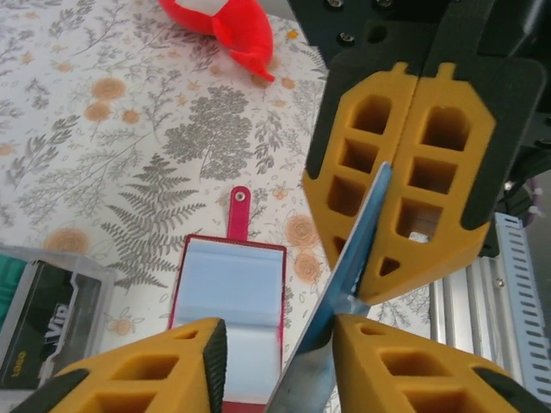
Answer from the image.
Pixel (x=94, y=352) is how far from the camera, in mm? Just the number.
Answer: 283
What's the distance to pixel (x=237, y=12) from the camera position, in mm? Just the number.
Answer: 457
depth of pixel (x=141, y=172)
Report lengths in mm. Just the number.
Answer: 377
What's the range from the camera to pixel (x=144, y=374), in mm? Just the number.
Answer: 72
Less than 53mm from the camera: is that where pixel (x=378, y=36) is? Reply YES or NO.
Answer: NO
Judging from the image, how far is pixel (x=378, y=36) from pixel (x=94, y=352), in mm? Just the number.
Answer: 311
